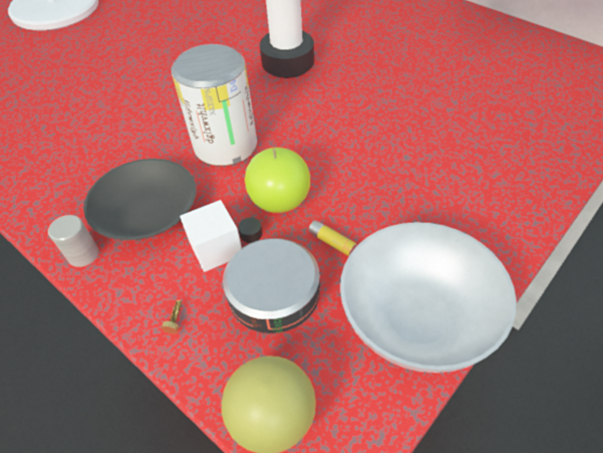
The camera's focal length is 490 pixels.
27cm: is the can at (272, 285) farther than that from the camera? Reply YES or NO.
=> YES
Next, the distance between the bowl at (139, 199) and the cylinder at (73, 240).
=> around 9.5cm
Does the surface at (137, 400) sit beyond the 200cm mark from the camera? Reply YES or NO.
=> NO
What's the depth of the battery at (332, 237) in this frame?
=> around 47.5cm
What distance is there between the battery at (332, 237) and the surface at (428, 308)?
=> around 11.4cm
